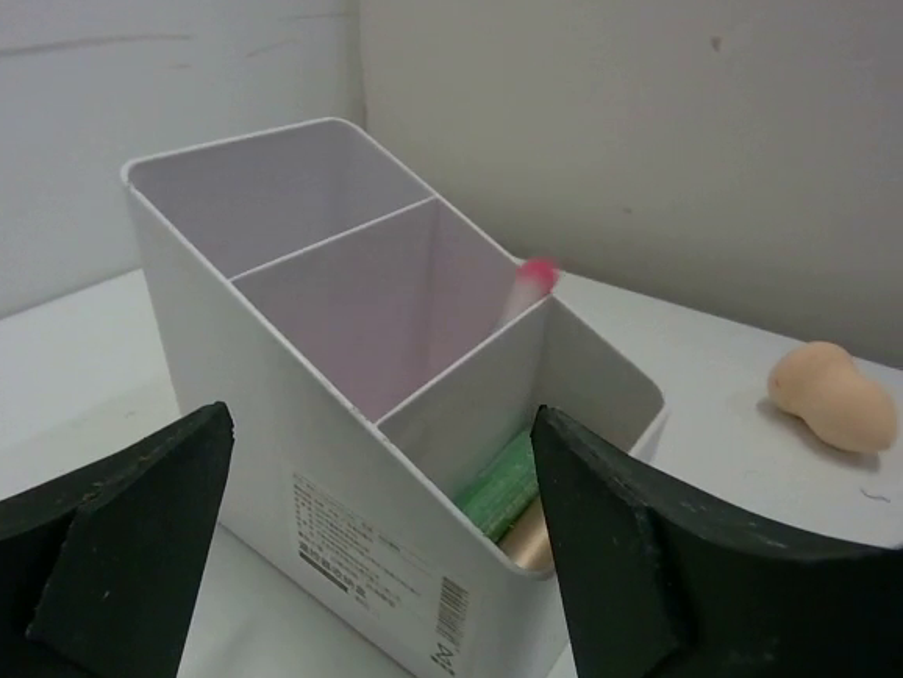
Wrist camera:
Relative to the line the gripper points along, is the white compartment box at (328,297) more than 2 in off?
no
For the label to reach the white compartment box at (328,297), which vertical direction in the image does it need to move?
up
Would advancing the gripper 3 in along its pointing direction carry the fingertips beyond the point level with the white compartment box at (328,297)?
yes
